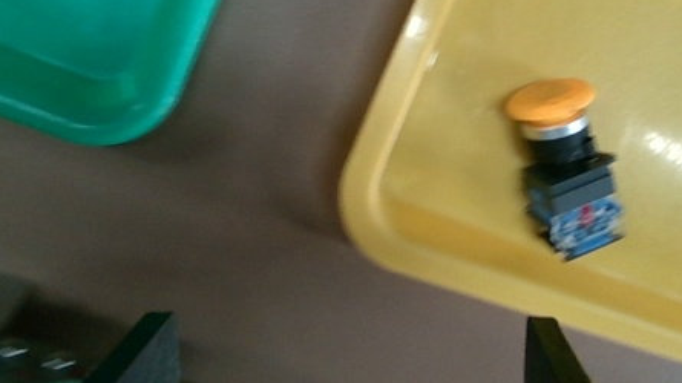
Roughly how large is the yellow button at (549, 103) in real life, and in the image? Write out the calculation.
Physical size ≈ 3.9 cm
Opposite edges: (506, 111), (595, 95)
Size in the image = sqrt((595 - 506)^2 + (111 - 95)^2) = 90 px
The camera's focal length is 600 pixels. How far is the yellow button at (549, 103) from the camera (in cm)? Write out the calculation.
Distance from the camera = focal length * physical size / size in the image = 600 * 3.9 / 90 = 26.0 cm
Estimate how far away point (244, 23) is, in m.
0.248
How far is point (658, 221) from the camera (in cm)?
31.8
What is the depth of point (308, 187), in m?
0.266
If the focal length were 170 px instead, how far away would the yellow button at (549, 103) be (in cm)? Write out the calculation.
Distance from the camera = focal length * physical size / size in the image = 170 * 3.9 / 90 = 7.4 cm
